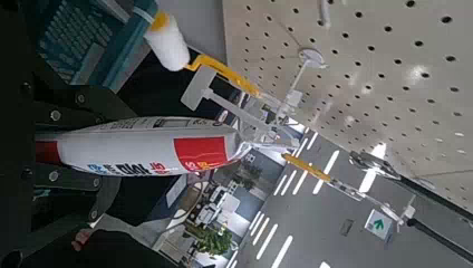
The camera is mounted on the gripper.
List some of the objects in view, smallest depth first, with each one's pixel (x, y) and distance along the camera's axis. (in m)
1. white pegboard: [398, 76]; 0.257 m
2. white foam paint roller: [164, 37]; 0.277 m
3. white pegboard hook: [309, 57]; 0.305 m
4. yellow handled tool: [218, 66]; 0.305 m
5. teal plastic basket: [74, 36]; 0.371 m
6. yellow handled tool: [289, 158]; 0.432 m

